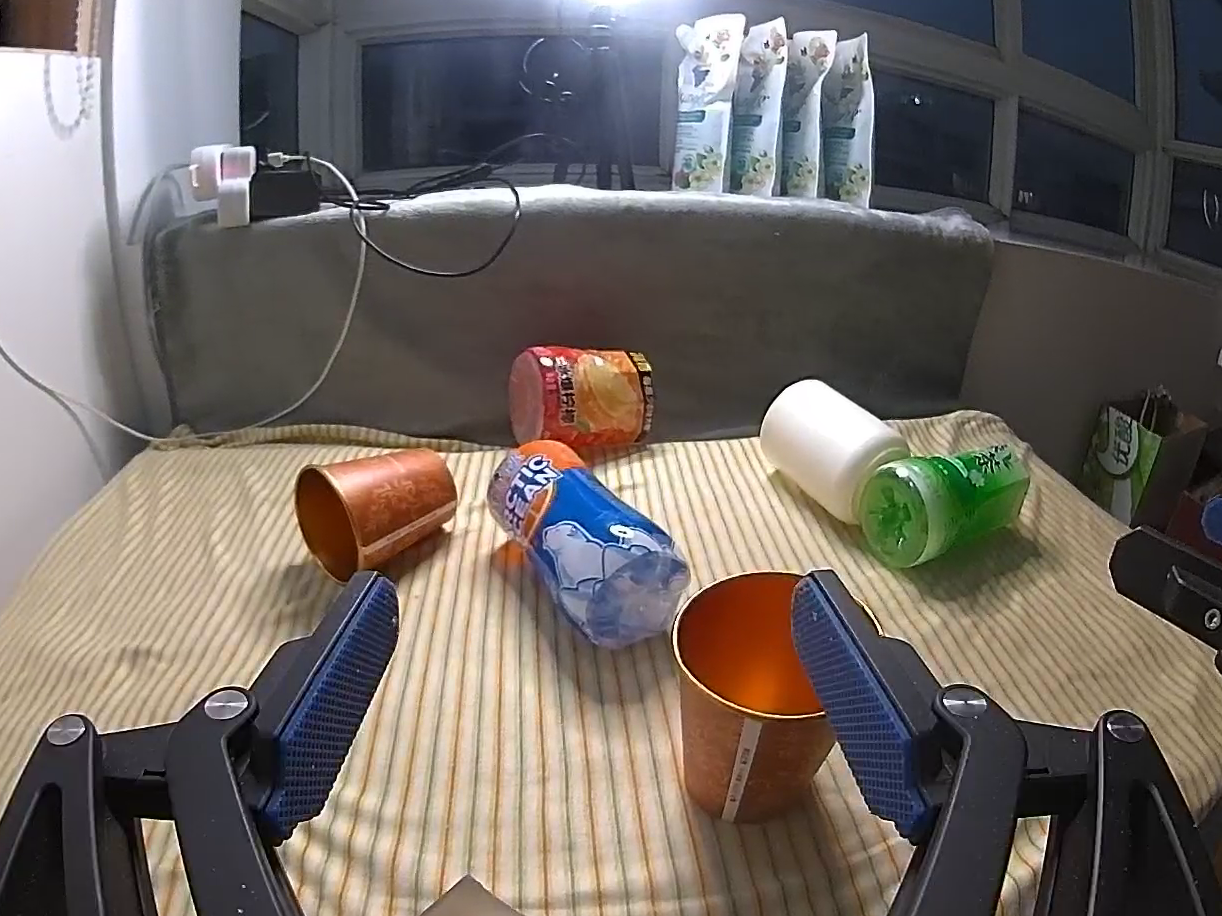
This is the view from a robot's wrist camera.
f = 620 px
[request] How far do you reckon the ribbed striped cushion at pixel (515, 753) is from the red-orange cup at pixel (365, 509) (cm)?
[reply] 15.3 cm
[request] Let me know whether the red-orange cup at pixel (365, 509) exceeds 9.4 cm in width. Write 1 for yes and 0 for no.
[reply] 0
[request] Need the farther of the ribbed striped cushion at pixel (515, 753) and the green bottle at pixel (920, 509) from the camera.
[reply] the green bottle
